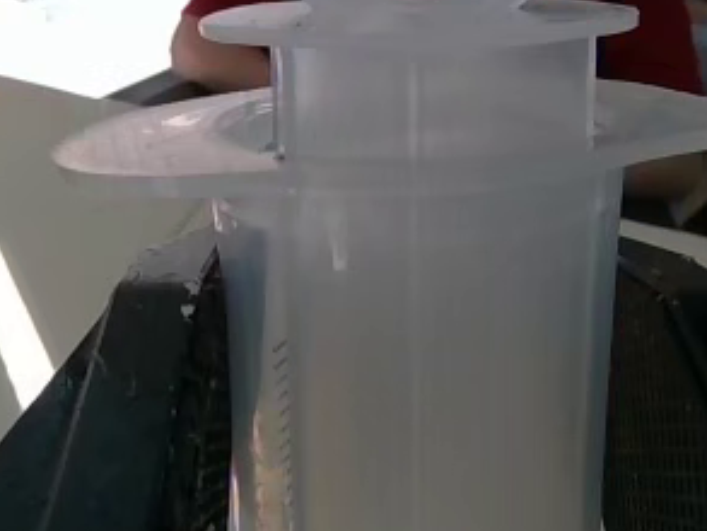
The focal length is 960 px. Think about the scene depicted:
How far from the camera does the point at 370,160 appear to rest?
0.08m

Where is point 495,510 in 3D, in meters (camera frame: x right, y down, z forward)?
(0.013, 0.022, 0.090)

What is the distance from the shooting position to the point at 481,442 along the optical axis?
8.7 cm

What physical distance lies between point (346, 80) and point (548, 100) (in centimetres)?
1.7

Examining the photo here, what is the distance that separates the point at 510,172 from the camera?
0.08 m

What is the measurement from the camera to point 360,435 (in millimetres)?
88

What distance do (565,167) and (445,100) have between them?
1.2cm

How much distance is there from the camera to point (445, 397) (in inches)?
3.38

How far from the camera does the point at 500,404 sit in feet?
0.28

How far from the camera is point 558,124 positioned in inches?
3.13

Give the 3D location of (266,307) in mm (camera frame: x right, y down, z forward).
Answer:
(-8, 4, 88)

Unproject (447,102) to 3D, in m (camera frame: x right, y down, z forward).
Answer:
(0.008, -0.013, 0.077)

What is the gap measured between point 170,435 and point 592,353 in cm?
4.0

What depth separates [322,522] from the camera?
9.2 centimetres

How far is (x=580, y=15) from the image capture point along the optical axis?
8.0 cm

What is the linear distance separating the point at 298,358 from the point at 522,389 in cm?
2.0
